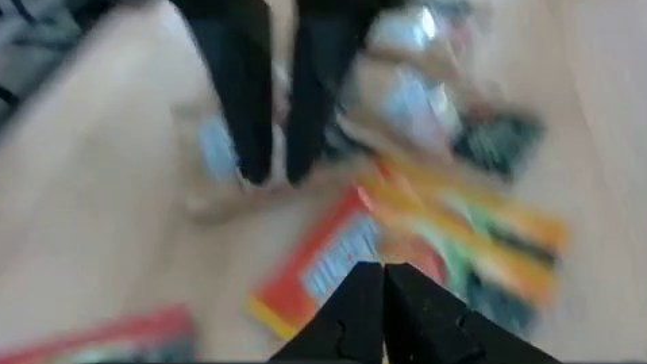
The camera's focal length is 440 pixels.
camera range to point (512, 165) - 175 mm
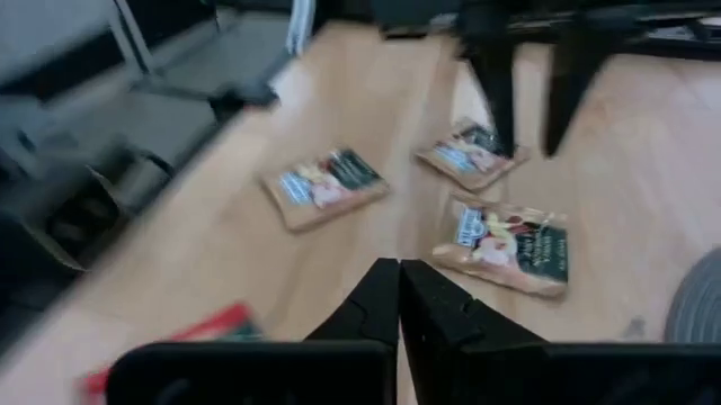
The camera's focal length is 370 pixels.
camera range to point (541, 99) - 355 mm
